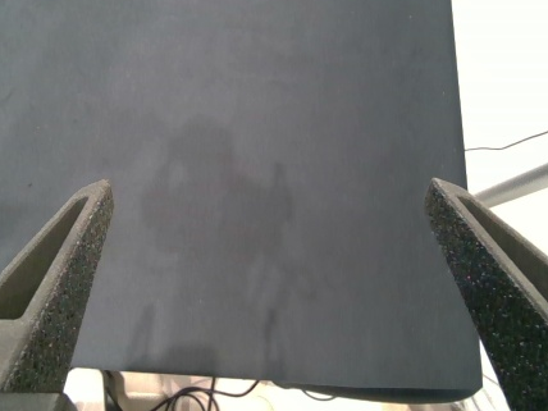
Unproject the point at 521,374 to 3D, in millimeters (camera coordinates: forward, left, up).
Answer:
(88, -49, -34)

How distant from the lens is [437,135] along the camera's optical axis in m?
0.43

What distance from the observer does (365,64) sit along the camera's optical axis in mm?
439

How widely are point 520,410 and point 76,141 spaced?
357mm

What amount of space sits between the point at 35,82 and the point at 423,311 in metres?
0.40

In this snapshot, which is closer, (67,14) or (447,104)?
(67,14)

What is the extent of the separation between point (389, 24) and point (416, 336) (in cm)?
31.9

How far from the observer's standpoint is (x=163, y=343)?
322 mm

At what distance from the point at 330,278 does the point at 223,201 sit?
116mm

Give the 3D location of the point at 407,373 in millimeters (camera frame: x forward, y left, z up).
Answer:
(363, -112, -143)

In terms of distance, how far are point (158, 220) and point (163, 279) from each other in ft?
0.17

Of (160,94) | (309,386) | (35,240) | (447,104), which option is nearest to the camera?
(35,240)

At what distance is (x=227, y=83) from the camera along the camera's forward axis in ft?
1.31

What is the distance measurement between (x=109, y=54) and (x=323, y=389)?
358 mm

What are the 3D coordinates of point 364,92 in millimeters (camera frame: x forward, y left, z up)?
(429, -89, 113)

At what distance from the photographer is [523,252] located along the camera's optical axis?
0.10 m

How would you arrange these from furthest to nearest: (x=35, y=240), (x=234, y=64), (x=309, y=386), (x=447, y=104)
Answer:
(x=447, y=104) > (x=234, y=64) > (x=309, y=386) > (x=35, y=240)

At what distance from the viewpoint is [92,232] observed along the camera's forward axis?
103 mm

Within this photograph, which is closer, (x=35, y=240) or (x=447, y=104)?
(x=35, y=240)

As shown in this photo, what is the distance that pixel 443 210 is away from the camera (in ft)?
0.39

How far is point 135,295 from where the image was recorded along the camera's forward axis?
1.072 feet

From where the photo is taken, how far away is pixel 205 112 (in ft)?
1.26

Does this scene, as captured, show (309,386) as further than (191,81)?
No
